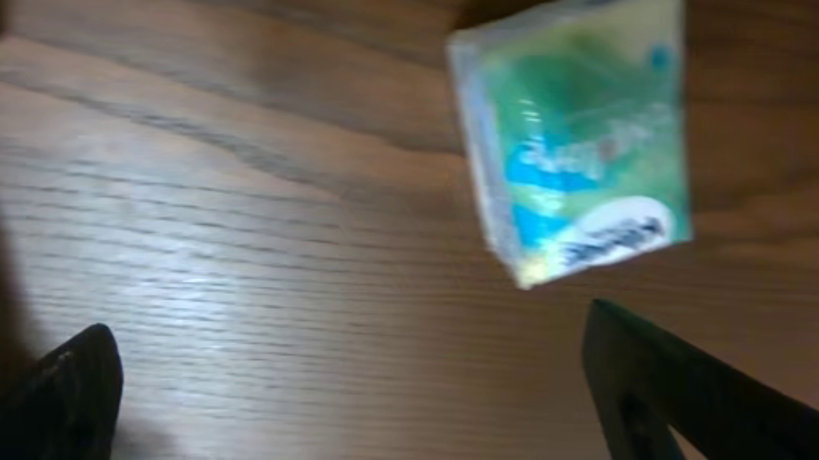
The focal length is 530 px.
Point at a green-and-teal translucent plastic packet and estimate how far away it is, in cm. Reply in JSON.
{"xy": [570, 69], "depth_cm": 12.8}
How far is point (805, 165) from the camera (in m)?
0.18
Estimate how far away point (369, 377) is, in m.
0.19
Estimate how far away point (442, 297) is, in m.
0.18
